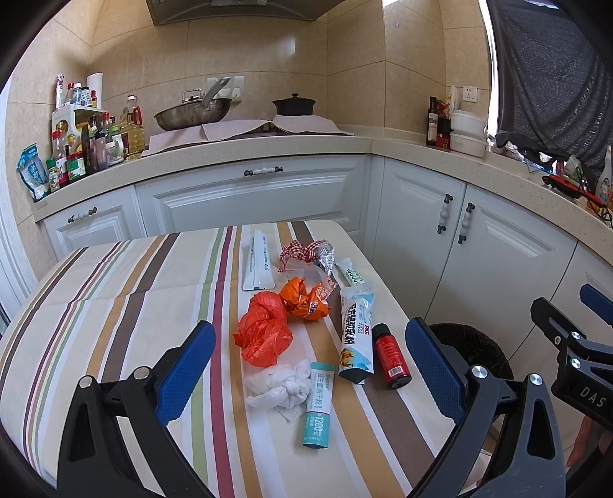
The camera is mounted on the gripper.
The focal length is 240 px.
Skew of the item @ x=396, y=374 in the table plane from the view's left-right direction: 81 degrees
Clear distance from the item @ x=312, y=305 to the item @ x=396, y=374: 0.05 m
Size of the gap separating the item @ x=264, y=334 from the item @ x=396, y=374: 0.08 m
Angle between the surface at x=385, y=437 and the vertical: 90 degrees
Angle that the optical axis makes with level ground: 29 degrees
